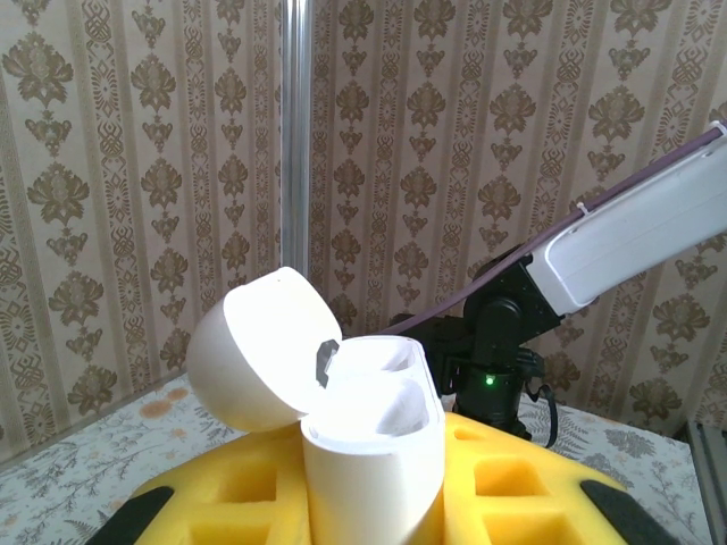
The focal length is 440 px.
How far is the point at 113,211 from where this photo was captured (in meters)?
0.59

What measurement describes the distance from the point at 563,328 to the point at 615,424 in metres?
0.15

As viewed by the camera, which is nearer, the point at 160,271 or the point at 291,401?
the point at 291,401

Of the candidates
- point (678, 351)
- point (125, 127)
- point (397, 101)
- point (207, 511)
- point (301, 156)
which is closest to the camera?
point (207, 511)

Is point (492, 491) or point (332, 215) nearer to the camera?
point (492, 491)

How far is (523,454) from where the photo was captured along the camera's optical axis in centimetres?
6.7

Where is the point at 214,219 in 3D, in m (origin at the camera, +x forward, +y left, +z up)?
(0.747, 0.259, 0.090)

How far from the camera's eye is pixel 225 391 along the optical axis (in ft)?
0.22

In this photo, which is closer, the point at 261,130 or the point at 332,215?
the point at 261,130

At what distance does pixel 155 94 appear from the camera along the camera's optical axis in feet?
1.99

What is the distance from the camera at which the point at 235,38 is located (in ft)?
2.30

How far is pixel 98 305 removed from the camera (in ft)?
1.96

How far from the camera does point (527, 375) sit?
0.37 m

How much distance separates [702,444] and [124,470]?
0.75m

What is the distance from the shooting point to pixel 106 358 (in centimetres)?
62.2

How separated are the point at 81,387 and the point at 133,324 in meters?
0.11

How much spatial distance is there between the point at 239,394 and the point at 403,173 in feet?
2.44

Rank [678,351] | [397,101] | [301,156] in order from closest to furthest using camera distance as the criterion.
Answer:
[678,351] < [397,101] < [301,156]

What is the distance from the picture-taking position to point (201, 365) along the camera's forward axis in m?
0.07

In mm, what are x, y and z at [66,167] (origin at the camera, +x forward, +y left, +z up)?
(527, 362, 127)

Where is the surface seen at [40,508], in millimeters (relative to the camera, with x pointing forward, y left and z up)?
(453, 338, -243)

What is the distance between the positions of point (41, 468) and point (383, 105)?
705mm

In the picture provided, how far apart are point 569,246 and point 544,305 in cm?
4.8
